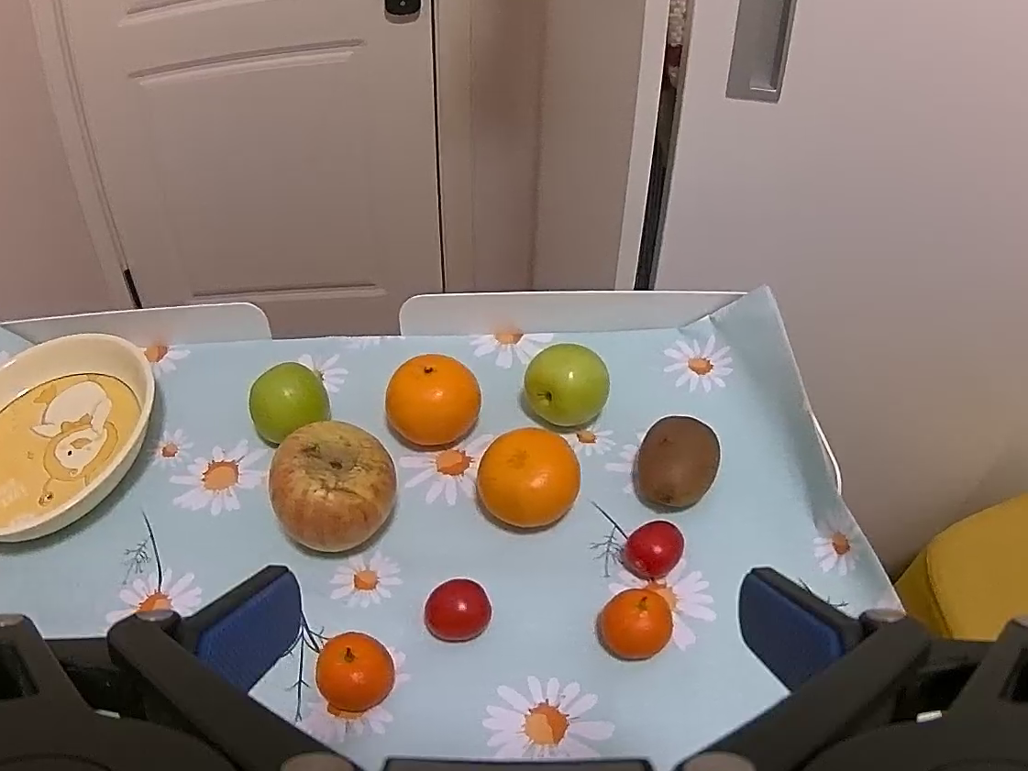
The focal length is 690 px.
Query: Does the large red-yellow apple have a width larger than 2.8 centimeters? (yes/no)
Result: Yes
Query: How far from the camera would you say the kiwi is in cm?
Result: 39.3 centimeters
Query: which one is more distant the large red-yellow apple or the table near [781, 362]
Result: The table
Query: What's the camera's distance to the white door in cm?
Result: 114.1 centimeters
